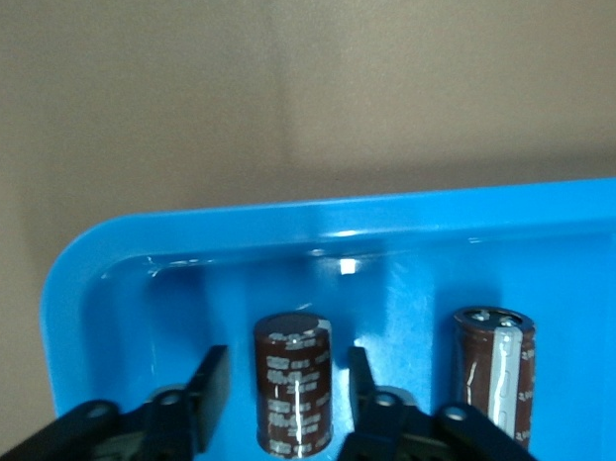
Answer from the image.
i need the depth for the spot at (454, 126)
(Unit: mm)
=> The depth is 155mm.
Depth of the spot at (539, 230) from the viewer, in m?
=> Around 0.142m.
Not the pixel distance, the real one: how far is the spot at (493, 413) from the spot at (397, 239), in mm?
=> 76mm or so.
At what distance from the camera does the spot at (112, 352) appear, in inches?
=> Depth: 5.5in.
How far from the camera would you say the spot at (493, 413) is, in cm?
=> That's 14.0cm.
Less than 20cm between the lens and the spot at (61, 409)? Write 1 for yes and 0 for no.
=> 1
